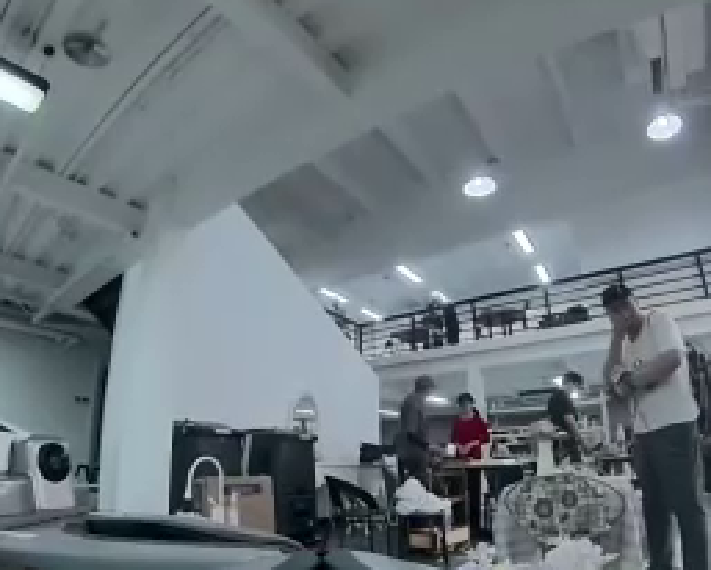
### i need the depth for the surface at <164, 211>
About 8.8 feet.

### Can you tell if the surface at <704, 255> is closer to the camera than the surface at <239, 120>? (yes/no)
No.

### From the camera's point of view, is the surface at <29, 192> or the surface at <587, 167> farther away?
The surface at <587, 167>.

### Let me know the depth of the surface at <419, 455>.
About 10.0 feet.

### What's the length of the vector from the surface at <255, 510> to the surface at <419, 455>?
About 4.3 feet.

